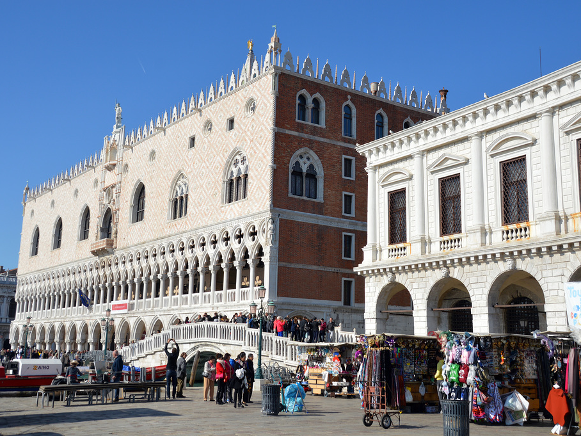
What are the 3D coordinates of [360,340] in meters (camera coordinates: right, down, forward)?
(1.57, 2.74, 14.43)

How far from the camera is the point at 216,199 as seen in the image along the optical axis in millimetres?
32034

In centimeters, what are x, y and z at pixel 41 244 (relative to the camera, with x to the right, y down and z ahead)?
(-2114, 228, 5494)

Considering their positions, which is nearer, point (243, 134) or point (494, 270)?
point (494, 270)

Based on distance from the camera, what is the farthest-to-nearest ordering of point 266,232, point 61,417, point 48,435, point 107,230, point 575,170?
point 107,230 → point 266,232 → point 575,170 → point 61,417 → point 48,435

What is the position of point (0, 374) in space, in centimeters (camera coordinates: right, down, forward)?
(-862, 465, 1923)

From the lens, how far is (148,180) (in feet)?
128

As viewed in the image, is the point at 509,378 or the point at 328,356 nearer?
the point at 509,378

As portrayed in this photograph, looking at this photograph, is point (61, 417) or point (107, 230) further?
point (107, 230)

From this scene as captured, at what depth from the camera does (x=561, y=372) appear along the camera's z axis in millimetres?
12889

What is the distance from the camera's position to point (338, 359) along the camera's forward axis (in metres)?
18.5

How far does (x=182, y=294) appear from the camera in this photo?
33.6 meters

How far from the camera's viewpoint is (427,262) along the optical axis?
21.1 meters

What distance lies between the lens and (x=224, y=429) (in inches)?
420

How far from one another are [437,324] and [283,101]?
41.4 ft

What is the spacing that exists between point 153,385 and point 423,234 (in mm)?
10213

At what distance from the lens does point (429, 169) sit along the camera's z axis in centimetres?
2199

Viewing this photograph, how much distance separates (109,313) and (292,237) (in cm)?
1206

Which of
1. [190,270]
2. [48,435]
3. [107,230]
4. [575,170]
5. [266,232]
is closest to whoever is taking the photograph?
[48,435]

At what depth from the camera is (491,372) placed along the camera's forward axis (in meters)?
13.2

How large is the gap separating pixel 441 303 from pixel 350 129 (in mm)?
11309

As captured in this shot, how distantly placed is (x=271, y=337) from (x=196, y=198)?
13437 mm

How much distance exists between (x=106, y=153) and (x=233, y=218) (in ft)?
60.7
